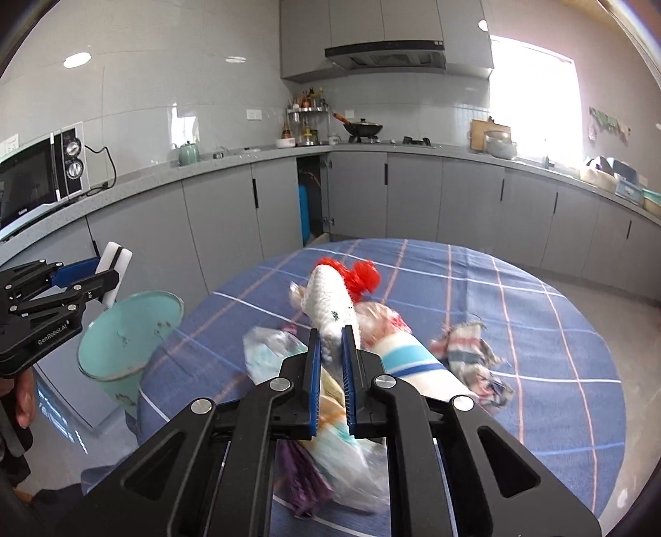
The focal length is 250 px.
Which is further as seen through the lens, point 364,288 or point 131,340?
point 131,340

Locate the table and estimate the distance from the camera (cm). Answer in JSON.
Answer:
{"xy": [537, 314], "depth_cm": 27.4}

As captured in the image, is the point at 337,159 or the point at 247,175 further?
the point at 337,159

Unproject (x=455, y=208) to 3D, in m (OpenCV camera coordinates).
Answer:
(0.891, -0.428, 1.568)

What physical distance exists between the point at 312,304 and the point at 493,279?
370 millimetres

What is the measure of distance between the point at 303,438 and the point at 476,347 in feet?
0.631

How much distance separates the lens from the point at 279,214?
4.666 feet

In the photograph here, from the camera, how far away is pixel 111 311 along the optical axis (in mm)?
355

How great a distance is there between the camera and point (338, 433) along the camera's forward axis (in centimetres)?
13.8

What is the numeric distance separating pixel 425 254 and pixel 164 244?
86.0 centimetres

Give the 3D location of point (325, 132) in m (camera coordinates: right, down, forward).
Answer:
(-0.011, -1.359, 2.255)

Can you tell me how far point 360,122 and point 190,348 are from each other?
198.1 cm

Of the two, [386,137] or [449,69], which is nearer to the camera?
[449,69]

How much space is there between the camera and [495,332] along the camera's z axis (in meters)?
0.265

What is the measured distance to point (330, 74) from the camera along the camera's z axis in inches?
71.83

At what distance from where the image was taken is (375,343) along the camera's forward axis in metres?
0.223

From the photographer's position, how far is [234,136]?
162.7 centimetres

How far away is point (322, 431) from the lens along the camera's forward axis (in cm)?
14.2
